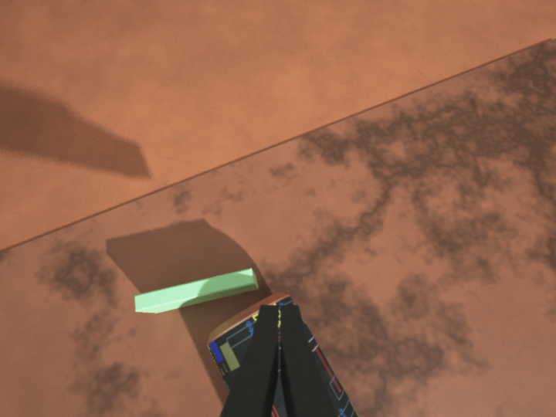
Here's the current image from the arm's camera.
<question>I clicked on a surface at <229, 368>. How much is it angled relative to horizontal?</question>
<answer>43 deg.</answer>
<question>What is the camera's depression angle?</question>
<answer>71 deg.</answer>
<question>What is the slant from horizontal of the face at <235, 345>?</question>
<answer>21 deg.</answer>
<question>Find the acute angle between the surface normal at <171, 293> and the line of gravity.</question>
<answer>0 deg.</answer>
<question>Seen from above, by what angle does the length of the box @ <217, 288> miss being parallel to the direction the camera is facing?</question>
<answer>80 deg.</answer>
